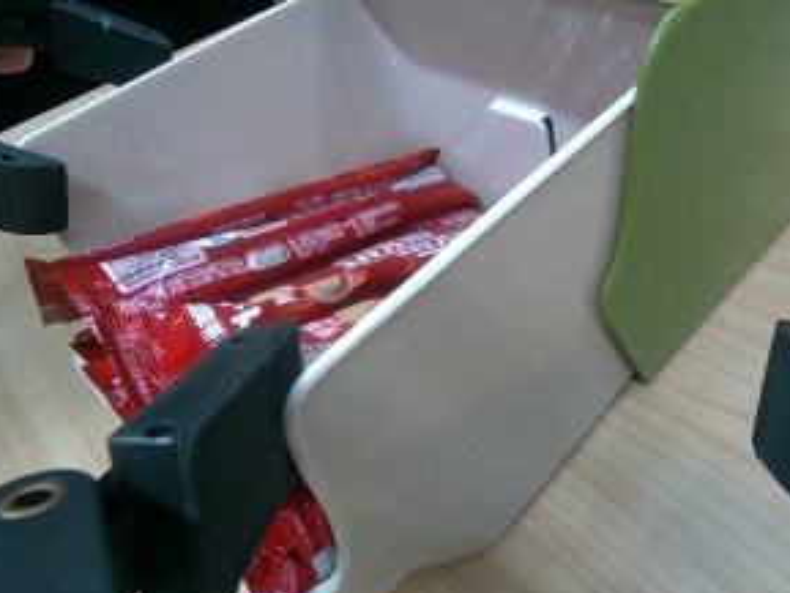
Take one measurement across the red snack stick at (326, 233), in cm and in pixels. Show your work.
Real size ≈ 13.2 cm
Edge pixels: (74, 302), (470, 195)
Size in the image = √((470 − 74)² + (302 − 195)²) = 410 px
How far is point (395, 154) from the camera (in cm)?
23.7
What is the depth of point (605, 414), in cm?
20.6
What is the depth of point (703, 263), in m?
0.191
